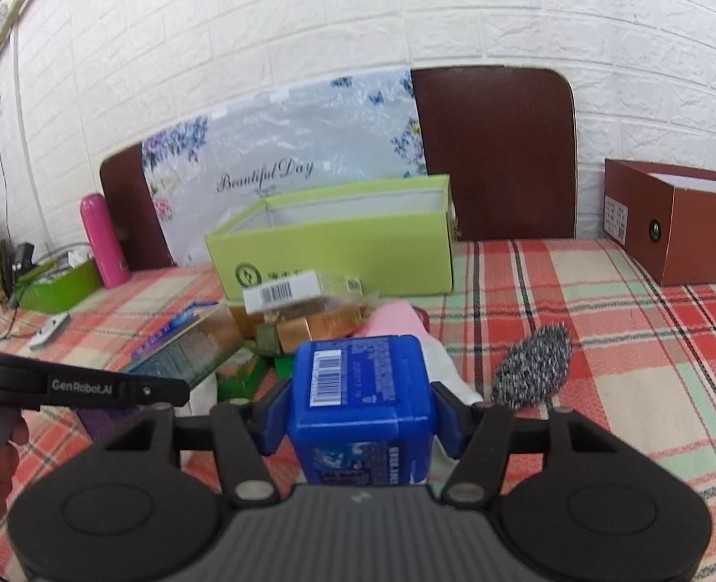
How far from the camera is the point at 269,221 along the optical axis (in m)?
0.54

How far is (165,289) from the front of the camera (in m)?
0.53

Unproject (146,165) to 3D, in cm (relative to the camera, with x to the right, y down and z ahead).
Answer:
(-38.7, -23.1, 55.0)

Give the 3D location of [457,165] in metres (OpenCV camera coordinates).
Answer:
(0.131, -0.167, 0.449)

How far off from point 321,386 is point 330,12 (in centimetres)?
51.3

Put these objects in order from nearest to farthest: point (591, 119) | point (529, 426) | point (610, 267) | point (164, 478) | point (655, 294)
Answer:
1. point (164, 478)
2. point (529, 426)
3. point (655, 294)
4. point (610, 267)
5. point (591, 119)

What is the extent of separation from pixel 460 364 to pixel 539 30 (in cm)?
44.8

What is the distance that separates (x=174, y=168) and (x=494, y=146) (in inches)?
20.04

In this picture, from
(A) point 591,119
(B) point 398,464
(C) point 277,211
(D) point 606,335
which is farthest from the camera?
(C) point 277,211

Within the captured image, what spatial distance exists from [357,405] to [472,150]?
1.374 ft

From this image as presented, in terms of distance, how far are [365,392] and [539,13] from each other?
0.53 metres

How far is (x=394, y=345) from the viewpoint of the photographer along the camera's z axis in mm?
135

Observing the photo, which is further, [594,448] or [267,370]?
[267,370]

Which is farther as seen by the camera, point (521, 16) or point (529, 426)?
point (521, 16)

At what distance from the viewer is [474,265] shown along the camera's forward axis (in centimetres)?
40.6

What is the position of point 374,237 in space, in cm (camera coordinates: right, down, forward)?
(1.5, -5.2, 34.7)

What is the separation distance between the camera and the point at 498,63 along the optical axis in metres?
0.39

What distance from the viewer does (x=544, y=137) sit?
0.40 m

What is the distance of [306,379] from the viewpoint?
12.3 cm

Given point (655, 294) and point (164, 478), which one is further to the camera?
point (655, 294)

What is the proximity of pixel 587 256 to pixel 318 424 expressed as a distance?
40.4cm

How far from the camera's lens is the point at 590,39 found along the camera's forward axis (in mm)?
328

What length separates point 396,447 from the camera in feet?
0.35
